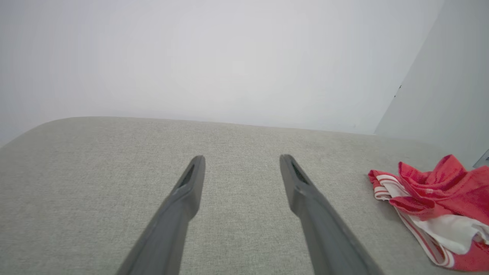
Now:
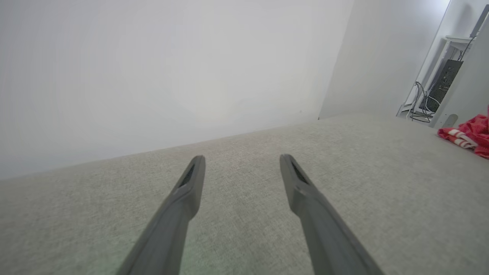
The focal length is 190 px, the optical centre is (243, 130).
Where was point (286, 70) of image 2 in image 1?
[345, 90]
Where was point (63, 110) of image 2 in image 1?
[208, 91]
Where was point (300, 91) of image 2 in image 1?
[356, 108]
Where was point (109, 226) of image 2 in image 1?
[235, 138]
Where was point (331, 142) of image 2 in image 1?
[352, 142]
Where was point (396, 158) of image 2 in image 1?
[392, 160]
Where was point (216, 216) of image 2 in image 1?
[274, 146]
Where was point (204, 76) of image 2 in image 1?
[283, 86]
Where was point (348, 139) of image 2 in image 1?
[366, 144]
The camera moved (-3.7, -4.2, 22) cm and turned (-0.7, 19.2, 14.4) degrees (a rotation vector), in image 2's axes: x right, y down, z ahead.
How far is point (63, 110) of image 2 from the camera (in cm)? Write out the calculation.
Match in image 1: (208, 91)
Lens distortion: too large to triangulate
Depth ≈ 28.2 cm
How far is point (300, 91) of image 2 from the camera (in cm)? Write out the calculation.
Match in image 1: (356, 108)
Lens distortion: small
Corrected for the turn = (356, 108) rotated by (0.7, -19.2, -14.4) degrees = (275, 92)
Parallax in x = 275 − 300 = -25 px
Pixels from centre = 275 − 243 = 32 px
Depth = (focal length × move right − pixels from centre × move ahead) ÷ parallax = (190 × (-3.7) − 32 × 22) ÷ (-25) = (-703 − 704) ÷ (-25) = -1407 ÷ (-25) = 56.3 cm
